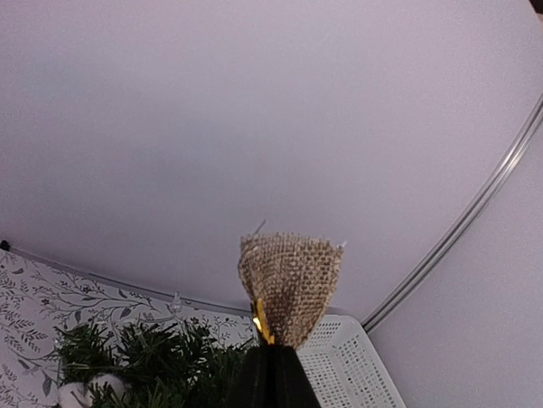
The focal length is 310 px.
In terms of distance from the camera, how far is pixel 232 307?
28.11 inches

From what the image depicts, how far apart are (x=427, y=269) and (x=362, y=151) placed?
43.4 cm

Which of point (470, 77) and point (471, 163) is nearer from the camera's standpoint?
point (470, 77)

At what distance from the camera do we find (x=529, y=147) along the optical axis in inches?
22.23

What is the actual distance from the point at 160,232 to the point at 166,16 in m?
0.377

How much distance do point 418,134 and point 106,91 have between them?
548 mm

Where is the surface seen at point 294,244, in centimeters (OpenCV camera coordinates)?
(0.8, 1.4, 10.5)

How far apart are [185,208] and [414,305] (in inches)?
25.94

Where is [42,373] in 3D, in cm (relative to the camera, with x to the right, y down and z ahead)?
(-37.4, 27.7, 35.3)

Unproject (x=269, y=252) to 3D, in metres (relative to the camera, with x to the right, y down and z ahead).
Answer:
(-0.001, 0.017, 0.104)

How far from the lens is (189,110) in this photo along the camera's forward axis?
439 millimetres

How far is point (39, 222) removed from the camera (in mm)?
489

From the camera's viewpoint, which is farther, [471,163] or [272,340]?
[471,163]

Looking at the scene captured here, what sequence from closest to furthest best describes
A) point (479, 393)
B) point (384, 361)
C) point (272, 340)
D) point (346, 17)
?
point (272, 340)
point (346, 17)
point (479, 393)
point (384, 361)

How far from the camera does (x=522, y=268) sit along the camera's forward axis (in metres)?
0.520

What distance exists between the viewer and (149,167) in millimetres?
478

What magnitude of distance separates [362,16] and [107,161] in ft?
1.526

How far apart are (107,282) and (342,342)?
56.7cm

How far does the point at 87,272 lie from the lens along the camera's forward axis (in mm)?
568

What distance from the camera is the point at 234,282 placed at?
669 millimetres

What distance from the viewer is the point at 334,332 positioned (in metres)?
0.699

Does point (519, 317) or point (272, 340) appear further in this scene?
point (519, 317)

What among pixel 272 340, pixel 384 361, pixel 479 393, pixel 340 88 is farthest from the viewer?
pixel 384 361
